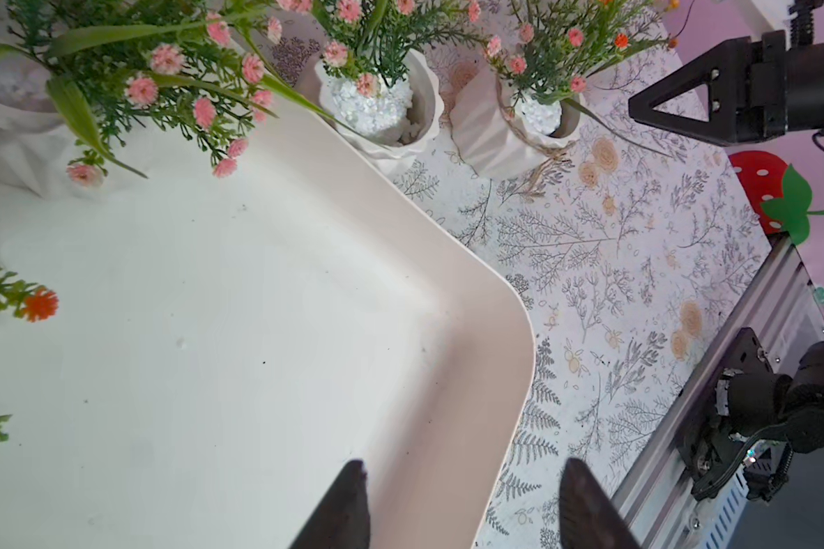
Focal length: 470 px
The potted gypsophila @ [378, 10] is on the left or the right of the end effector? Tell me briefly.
Left, as far as I can tell.
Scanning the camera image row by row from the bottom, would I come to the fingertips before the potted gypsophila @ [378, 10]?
Yes.
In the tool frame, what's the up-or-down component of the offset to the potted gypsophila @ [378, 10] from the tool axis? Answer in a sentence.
The potted gypsophila @ [378, 10] is 0.067 m up.
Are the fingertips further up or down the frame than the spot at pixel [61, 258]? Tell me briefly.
The fingertips are further down in the frame.
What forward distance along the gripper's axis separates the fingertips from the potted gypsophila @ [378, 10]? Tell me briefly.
Close to 0.174 m.
